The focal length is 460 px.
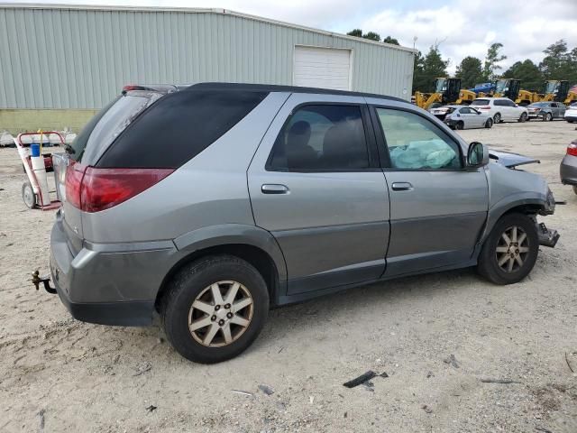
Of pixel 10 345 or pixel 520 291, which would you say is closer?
pixel 10 345

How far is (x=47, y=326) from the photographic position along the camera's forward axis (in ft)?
11.3

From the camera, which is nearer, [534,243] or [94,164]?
[94,164]

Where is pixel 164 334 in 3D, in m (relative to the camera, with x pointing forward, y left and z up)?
(3.18, 0.85, -0.81)

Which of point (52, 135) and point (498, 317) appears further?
point (52, 135)

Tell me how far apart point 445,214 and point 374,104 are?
1.07 m

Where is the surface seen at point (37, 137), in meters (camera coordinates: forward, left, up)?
(14.23, 7.74, 2.43)

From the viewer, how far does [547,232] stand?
4742 mm

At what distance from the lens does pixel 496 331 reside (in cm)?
351

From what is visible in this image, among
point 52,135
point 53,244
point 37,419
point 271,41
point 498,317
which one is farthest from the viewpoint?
point 271,41

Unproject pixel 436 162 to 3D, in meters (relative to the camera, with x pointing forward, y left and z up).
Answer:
(3.83, -1.23, 0.45)

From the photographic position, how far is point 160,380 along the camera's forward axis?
113 inches

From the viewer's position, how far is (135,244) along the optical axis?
2615mm

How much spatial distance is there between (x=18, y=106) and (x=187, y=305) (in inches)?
669

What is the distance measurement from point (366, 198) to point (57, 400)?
2339mm

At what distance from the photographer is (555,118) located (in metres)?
36.8

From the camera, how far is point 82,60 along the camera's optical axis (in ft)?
55.0

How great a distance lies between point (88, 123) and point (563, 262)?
4.84 m

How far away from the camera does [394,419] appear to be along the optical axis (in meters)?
2.55

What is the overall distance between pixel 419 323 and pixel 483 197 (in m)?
1.25

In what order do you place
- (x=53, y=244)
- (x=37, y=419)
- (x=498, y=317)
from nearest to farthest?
(x=37, y=419), (x=53, y=244), (x=498, y=317)

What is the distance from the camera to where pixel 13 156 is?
13164 mm

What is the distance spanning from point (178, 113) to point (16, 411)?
1.91 metres
